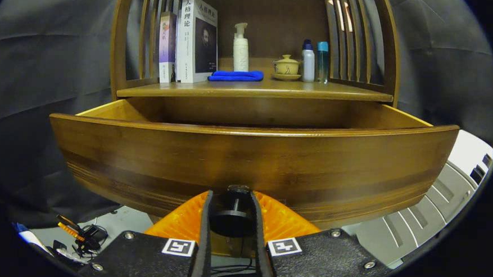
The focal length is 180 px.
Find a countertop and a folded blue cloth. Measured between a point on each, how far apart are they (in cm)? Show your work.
Countertop: at (349, 92), depth ≈ 26.2 cm
Folded blue cloth: at (236, 75), depth ≈ 47.1 cm
Gap across the image ≈ 20.0 cm
Depth gap = 47.1 - 26.2 = 20.9 cm
Straight-line distance = √(gap across the image² + depth gap²) = √(20.0² + 20.9²) = 28.9 cm
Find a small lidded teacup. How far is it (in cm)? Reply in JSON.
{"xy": [286, 67], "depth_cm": 46.9}
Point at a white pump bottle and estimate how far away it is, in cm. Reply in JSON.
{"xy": [241, 48], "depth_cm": 49.3}
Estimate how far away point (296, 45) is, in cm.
56.6
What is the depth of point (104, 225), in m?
0.773
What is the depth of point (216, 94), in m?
0.287
